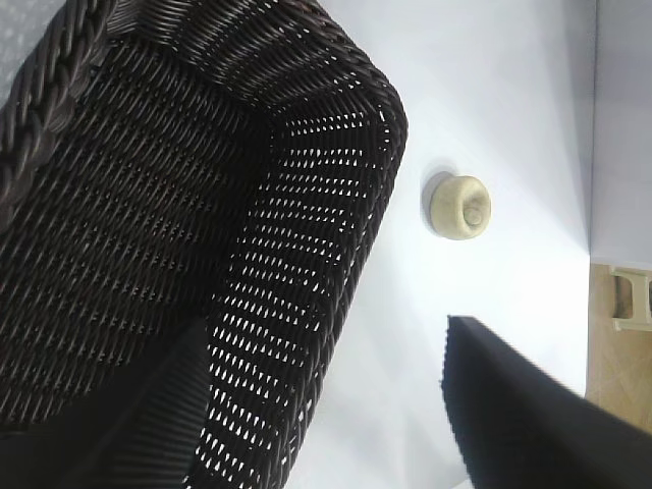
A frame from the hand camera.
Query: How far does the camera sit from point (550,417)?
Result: 81 millimeters
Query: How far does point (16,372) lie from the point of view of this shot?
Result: 289 millimeters
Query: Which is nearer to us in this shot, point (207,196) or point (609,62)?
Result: point (207,196)
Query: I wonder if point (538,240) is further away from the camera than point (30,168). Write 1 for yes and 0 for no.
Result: 1
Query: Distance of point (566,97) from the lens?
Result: 672 millimeters
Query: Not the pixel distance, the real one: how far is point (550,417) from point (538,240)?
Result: 622 millimeters
